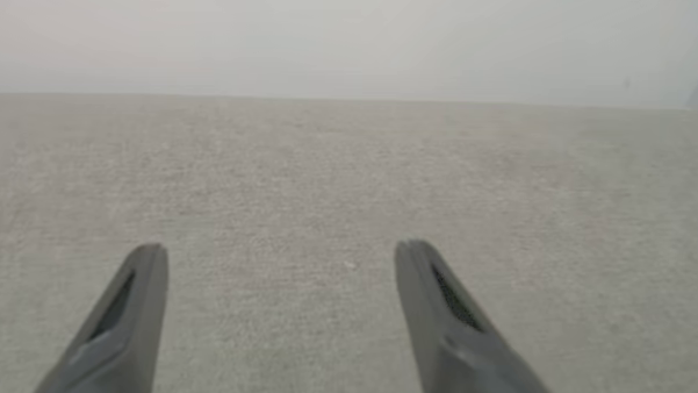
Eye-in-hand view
**Question:** how far away is the spot at pixel [208, 93] from the camera in this shot
A) 304 millimeters B) 532 millimeters C) 930 millimeters
**Answer:** B)

**Question:** Estimate the distance that separates the spot at pixel [158, 47] and the spot at pixel [404, 164].
A) 611 millimeters B) 139 millimeters C) 292 millimeters
**Answer:** C)

**Question:** Where along the depth axis is the spot at pixel [330, 390], counting from the camera?
A) 185 millimeters B) 380 millimeters C) 780 millimeters D) 1602 millimeters
**Answer:** A)

**Question:** I want the depth gap: how far behind the spot at pixel [256, 238] is the spot at pixel [404, 164]?
A) 74 millimeters B) 35 millimeters C) 157 millimeters
**Answer:** A)

